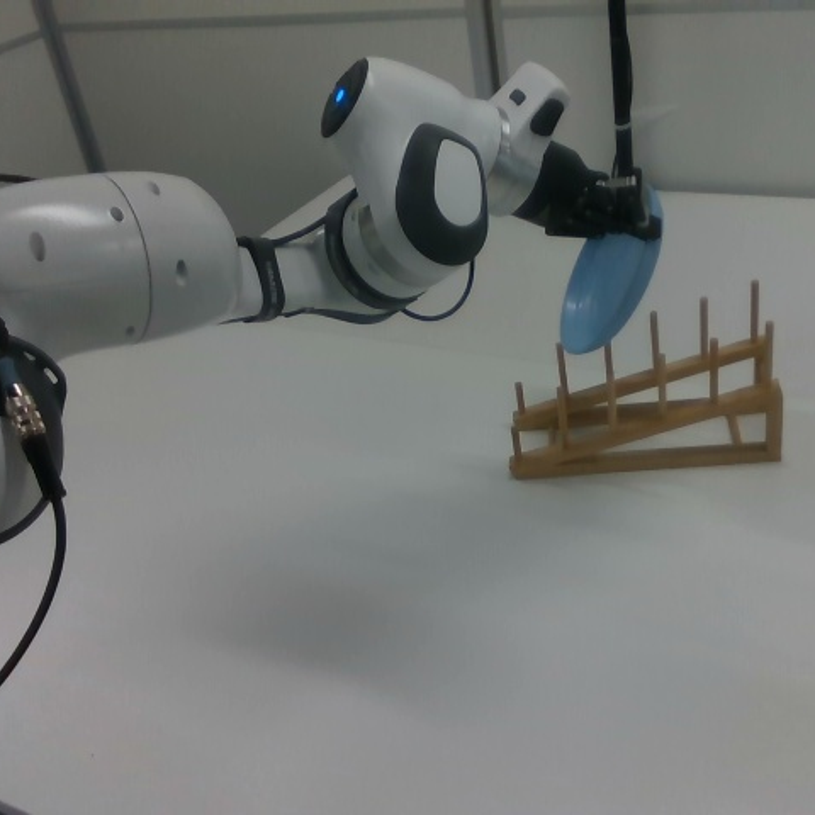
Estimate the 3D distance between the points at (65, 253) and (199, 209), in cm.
9.3
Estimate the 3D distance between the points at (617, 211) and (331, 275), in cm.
28.9
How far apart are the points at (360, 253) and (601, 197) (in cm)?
24.7
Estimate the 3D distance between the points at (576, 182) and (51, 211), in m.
0.470
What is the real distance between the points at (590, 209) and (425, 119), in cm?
20.3
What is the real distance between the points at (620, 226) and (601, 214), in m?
0.049
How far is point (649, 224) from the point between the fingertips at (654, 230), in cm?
2.8
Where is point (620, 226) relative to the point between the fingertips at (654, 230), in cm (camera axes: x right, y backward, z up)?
-3.7, 2.5, -0.1
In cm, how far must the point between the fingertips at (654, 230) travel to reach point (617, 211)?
7.0
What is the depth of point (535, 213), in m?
0.921
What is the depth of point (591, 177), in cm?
92.7
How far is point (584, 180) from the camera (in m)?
0.922
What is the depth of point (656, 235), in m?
1.014
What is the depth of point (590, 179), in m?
0.925
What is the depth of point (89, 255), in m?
0.602
